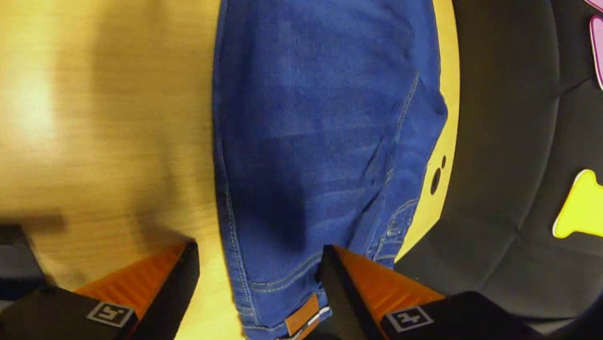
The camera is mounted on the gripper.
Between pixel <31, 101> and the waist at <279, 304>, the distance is 17.4 cm.
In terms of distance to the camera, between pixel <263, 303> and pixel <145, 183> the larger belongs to pixel <263, 303>.
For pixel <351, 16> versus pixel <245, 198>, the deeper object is pixel <351, 16>.
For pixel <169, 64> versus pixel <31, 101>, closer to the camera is pixel <31, 101>.
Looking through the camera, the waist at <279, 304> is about 15.2 cm away.
